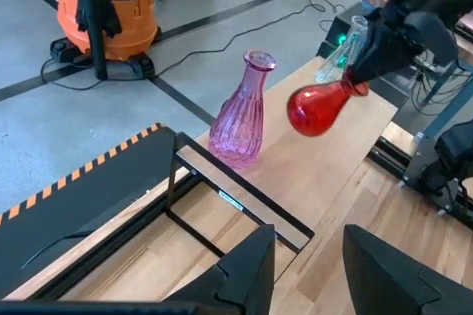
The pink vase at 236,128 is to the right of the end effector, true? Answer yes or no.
No

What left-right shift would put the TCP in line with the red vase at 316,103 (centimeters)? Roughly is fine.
To be in line with the red vase at 316,103, the fingertips should slide 3 cm to the right.

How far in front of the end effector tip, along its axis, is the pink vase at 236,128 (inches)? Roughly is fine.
Only counting the approach direction, the pink vase at 236,128 is forward of the fingertip plane by 12 in.

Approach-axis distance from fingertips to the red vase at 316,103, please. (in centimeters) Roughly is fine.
Only counting the approach direction, the red vase at 316,103 is forward of the fingertip plane by 32 cm.

